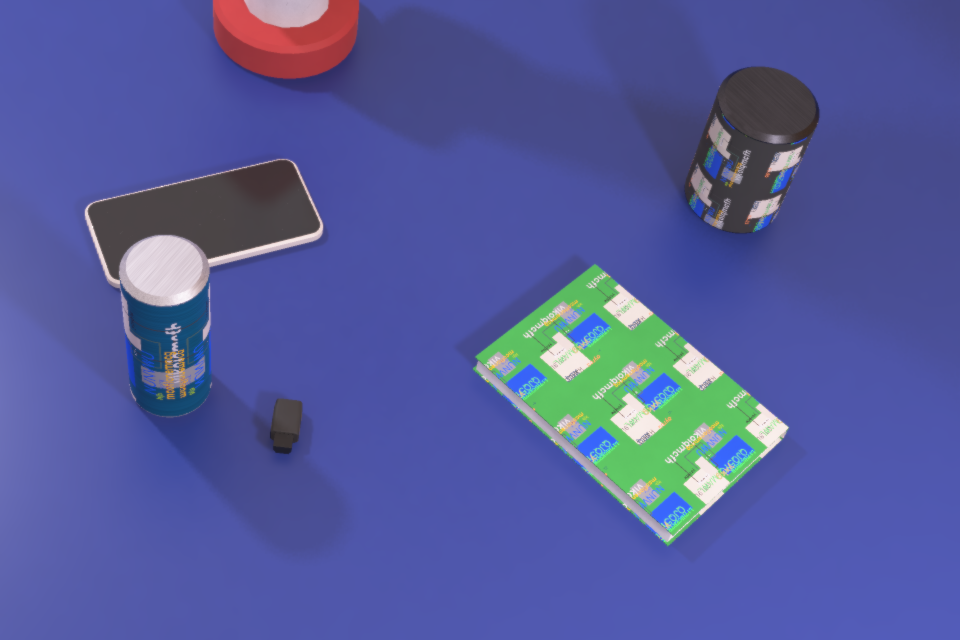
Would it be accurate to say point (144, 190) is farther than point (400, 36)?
No

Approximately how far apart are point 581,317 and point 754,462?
0.510 feet

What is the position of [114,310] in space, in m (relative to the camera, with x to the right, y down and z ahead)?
(-0.250, -0.006, 1.079)

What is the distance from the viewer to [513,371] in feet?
3.523

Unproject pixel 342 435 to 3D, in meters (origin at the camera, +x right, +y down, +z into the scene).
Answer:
(-0.091, 0.076, 1.046)

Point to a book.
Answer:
(630, 402)

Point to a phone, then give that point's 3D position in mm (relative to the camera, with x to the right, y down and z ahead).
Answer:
(210, 215), at (-192, -74, 1126)

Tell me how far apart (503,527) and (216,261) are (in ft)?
0.914

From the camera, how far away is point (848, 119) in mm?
1275

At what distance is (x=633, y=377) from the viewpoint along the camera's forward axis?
1.084m

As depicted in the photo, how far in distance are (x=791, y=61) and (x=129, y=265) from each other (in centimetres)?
62.0

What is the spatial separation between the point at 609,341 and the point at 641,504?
128 millimetres

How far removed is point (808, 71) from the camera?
1.301 metres

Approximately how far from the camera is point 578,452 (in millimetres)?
1050

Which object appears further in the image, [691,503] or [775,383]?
[775,383]

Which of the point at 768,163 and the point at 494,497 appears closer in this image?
the point at 494,497

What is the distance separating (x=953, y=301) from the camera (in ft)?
3.872

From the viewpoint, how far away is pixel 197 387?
101.9cm

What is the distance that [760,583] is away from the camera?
40.27 inches
